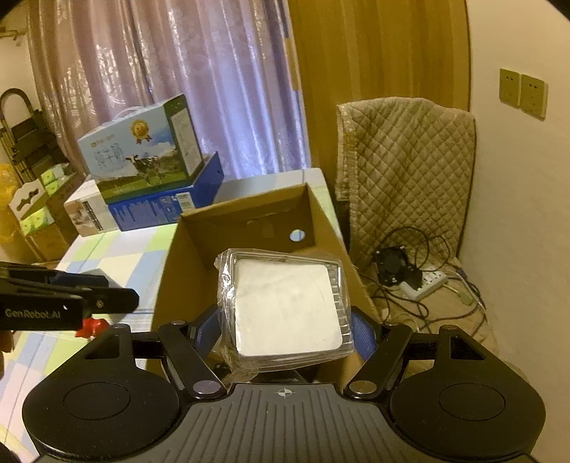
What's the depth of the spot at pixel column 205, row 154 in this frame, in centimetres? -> Relative to the camera, the spot at pixel column 205, row 154 sits at a depth of 69.4 centimetres.
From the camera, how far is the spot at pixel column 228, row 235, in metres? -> From where the picture was taken, the spot at pixel column 228, row 235 is about 0.441 metres away.
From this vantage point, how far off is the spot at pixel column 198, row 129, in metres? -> The spot at pixel column 198, row 129 lies at roughly 1.439 metres from the camera.
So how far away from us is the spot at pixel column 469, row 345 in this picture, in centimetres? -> From the viewpoint of this photo, the spot at pixel column 469, row 345 is 6.8 centimetres away.
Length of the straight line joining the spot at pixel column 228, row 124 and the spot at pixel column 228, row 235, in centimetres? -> The actual distance between the spot at pixel column 228, row 124 and the spot at pixel column 228, row 235 is close to 122.5 centimetres.
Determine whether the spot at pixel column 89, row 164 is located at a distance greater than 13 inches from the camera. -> Yep.
